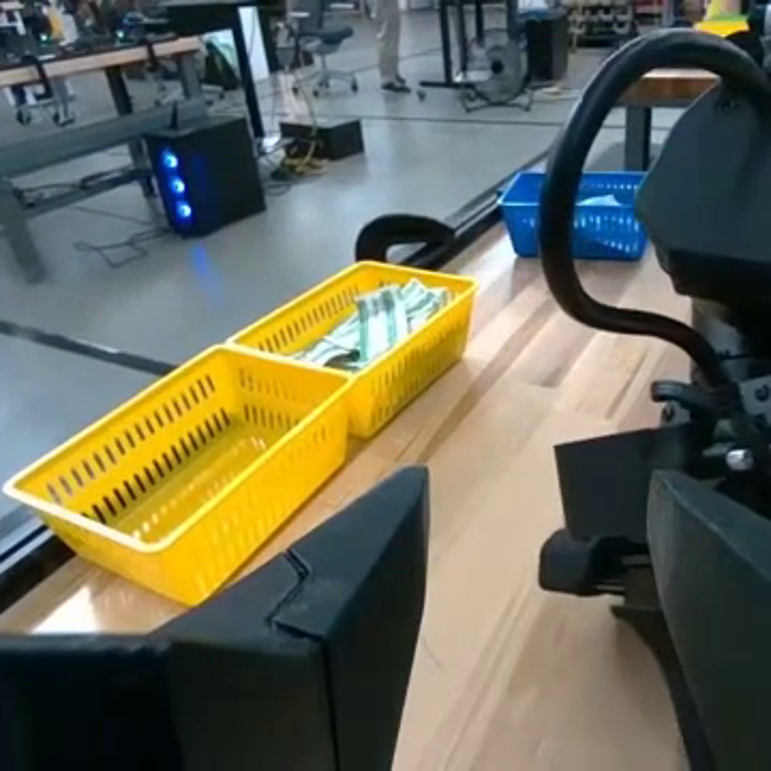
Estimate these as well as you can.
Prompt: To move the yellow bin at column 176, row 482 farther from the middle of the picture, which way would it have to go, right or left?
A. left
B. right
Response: A

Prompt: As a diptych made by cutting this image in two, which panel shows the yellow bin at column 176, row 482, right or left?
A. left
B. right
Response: A

